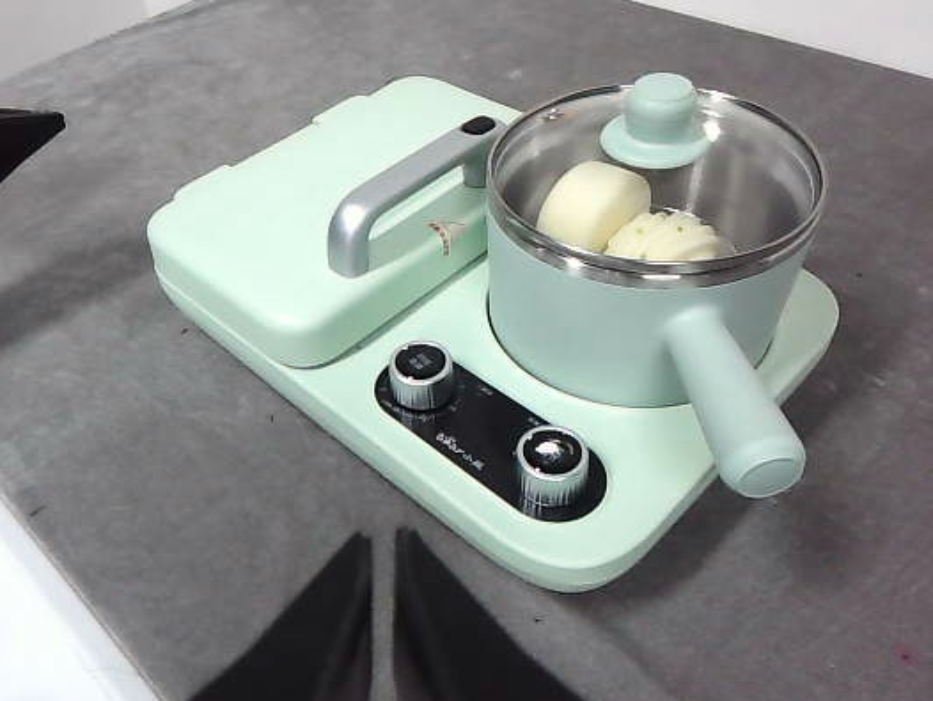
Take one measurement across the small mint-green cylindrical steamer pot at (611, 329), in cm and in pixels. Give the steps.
True size ≈ 15.5 cm
Edges: (639, 406), (663, 75)
Apparent size = √((663 − 639)² + (406 − 75)²) = 332 px
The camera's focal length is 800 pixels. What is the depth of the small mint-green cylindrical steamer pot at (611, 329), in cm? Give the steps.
Depth = focal length × true size / apparent size = 800 × 15.5 / 332 = 37.3 cm
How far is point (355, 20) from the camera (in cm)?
88.0
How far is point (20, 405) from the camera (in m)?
0.517
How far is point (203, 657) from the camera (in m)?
0.389
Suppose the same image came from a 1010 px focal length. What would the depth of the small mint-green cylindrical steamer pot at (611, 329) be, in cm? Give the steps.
Depth = focal length × true size / apparent size = 1010 × 15.5 / 332 = 47.2 cm
